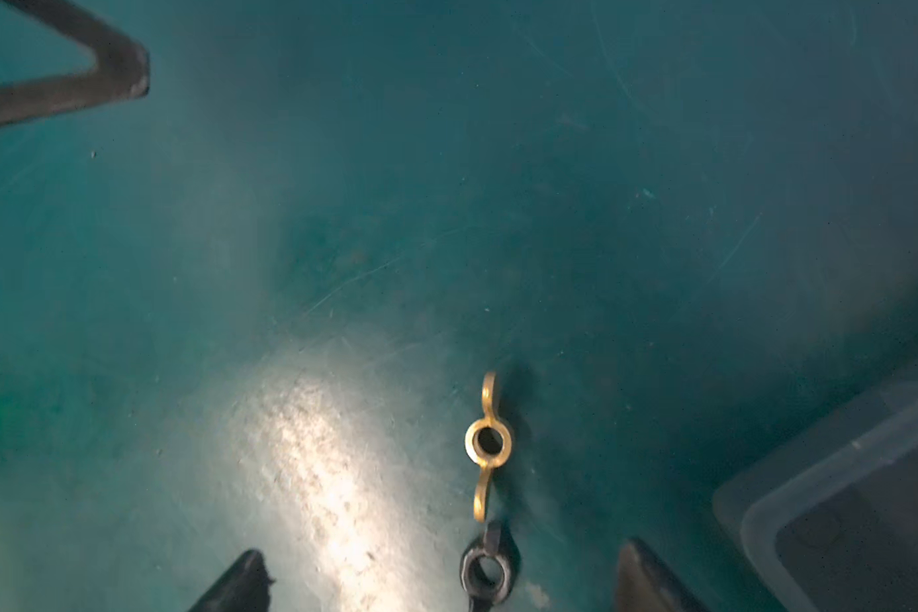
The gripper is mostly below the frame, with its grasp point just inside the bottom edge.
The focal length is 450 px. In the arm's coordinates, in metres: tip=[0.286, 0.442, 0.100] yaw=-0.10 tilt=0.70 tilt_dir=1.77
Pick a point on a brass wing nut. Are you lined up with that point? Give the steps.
Brass wing nut: pixel (487, 442)
Spot straight below the gripper: (485, 523)
Error right in the image: about 0.001 m
Error up in the image: about 0.028 m
Image right, in the arm's axes = (cos(yaw), sin(yaw)) = (cos(-0.10), sin(-0.10)) = (0.995, -0.100)
Image up, in the arm's axes = (-sin(yaw), cos(yaw)) = (0.100, 0.995)
Move = error right * image right + error up * image up = 0.001 * (0.995, -0.100) + 0.028 * (0.100, 0.995) = (0.004, 0.028) m
Goal = tip + move = (0.286, 0.442) + (0.004, 0.028) = (0.290, 0.470) m
Distance to move = sqrt(0.004^2 + 0.028^2) = 0.028 m
Lined up (within 0.02 m)? 0.028 >= 0.02, so no
